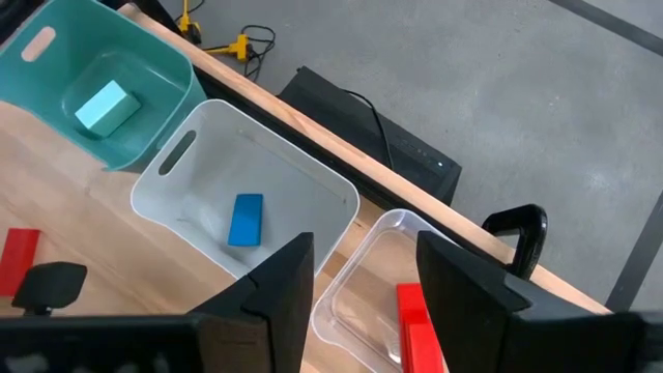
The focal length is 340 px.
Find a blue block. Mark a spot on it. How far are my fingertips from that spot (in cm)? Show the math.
Where the fingertips would meet: at (371, 244), depth ≈ 10.9 cm
Blue block: at (247, 211), depth ≈ 37.8 cm
Ahead = object depth − fingertip depth = 37.8 − 10.9 = 26.9 cm
Right of the fingertips ≈ -11.4 cm
Down from the fingertips ≈ 0.9 cm
Distance = √(ahead² + right² + down²) = √(26.9² + (-11.4)² + 0.9²) = 29.2 cm
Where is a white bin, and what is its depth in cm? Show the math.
Position in the image: (238, 160)
Edges: (164, 146), (329, 253)
Size in pixels = √((329 − 164)² + (253 − 146)²) = 197 px
True size ≈ 21.0 cm
Distance from the camera = focal length × true size / size in pixels = 340 × 21.0 / 197 = 36.2 cm
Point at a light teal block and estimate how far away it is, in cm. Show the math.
Position in the image: (111, 105)
Edges: (87, 128), (126, 93)
Size in pixels = √((126 − 87)² + (128 − 93)²) = 52 px
True size ≈ 6.1 cm
Distance from the camera = focal length × true size / size in pixels = 340 × 6.1 / 52 = 39.9 cm
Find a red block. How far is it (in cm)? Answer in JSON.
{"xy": [19, 250], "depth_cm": 37.9}
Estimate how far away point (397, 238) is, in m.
0.382
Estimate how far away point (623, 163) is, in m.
1.283
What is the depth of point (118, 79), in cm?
43.5
